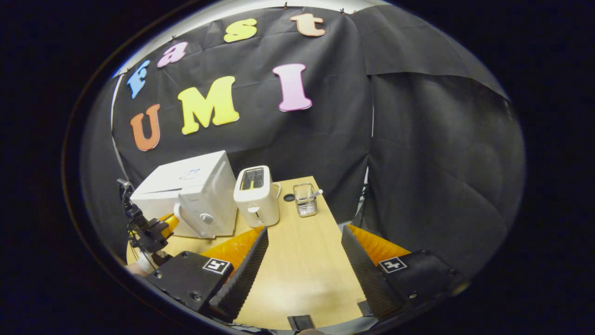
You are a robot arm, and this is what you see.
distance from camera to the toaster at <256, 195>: 438 mm.
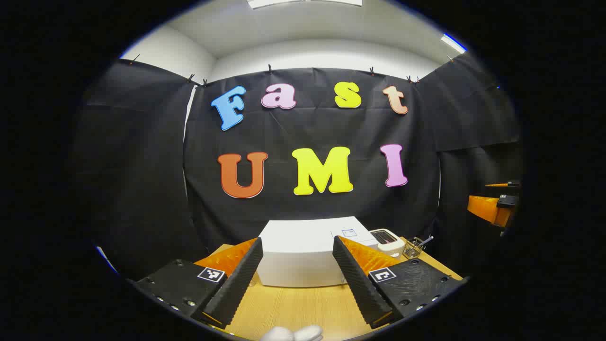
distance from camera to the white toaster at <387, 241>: 470 mm.
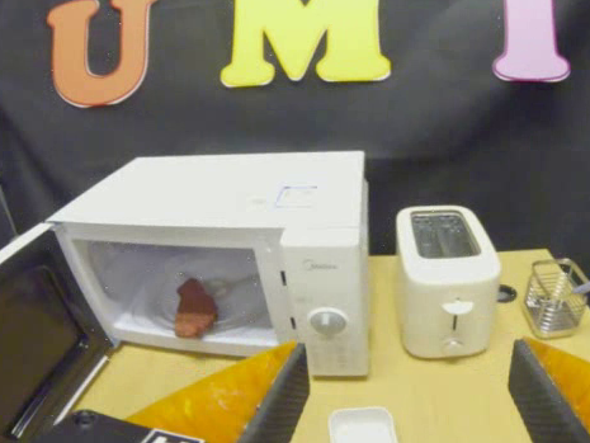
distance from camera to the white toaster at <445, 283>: 453 mm.
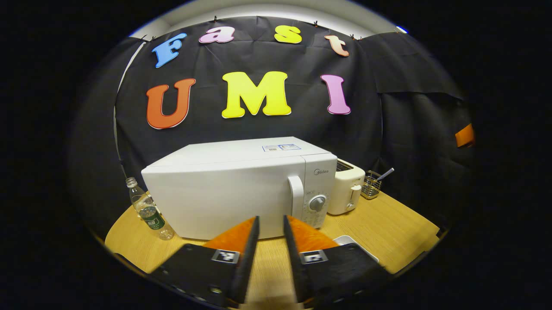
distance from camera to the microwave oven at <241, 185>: 220 mm.
